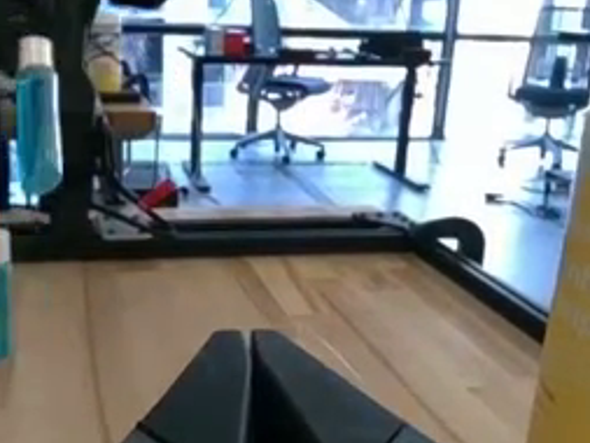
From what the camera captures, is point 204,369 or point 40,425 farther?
point 40,425

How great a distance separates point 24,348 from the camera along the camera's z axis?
21.22 inches

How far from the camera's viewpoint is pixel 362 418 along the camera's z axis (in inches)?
3.11

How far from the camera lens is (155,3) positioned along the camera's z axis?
51.6 cm

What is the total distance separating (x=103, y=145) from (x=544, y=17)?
4770 mm

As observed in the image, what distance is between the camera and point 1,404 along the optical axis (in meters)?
0.461

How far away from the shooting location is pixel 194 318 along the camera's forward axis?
0.618 metres

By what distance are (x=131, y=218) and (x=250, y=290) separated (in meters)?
0.172

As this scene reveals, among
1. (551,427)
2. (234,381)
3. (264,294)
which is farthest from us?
(264,294)

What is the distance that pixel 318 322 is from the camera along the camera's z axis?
629 millimetres

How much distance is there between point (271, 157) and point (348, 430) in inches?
188.16

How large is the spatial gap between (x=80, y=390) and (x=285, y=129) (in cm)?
437.6

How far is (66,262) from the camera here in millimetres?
714

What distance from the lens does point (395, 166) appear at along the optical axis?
15.476ft

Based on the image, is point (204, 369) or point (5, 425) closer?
point (204, 369)

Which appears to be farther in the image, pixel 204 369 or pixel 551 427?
pixel 551 427

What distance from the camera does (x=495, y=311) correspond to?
68.1 cm

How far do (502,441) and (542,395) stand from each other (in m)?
0.109

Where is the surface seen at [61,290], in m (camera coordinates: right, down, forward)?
(-0.205, 0.060, 0.649)

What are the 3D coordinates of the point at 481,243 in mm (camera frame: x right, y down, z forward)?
(185, 23, 807)

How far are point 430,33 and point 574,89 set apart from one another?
961 mm

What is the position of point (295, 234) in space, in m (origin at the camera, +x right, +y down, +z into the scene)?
(-0.003, 0.014, 0.804)

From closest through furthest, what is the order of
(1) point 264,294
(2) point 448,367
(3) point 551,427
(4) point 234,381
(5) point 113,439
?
(4) point 234,381 → (3) point 551,427 → (5) point 113,439 → (2) point 448,367 → (1) point 264,294
